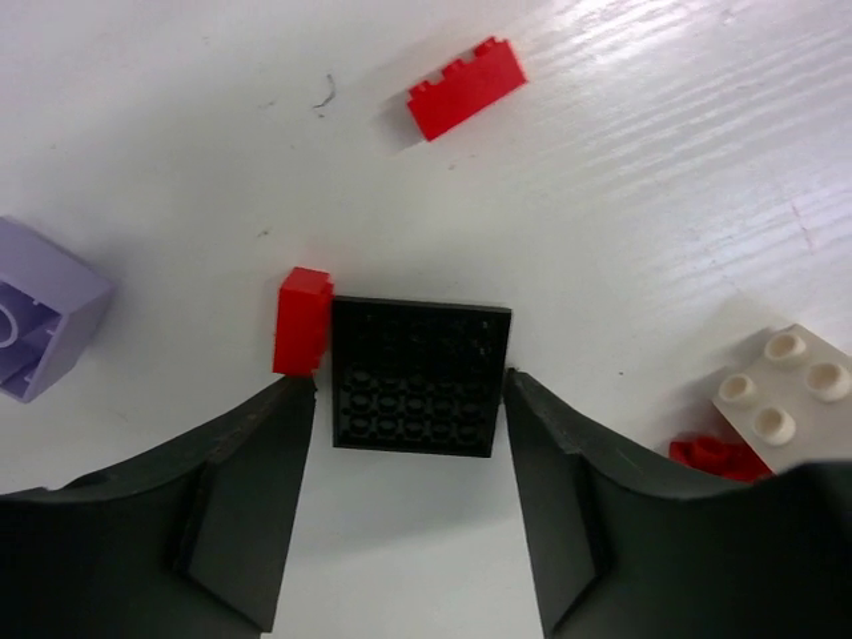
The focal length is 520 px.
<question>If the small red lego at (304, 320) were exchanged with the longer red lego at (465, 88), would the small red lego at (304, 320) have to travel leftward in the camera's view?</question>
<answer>no</answer>
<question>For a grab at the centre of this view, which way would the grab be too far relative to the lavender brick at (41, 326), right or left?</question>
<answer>right</answer>
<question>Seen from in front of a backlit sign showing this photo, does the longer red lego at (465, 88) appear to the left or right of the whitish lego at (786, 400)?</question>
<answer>left</answer>
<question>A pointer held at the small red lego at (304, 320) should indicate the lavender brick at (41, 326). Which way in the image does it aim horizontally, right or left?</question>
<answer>left</answer>
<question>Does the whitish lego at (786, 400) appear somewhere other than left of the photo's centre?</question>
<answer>yes</answer>
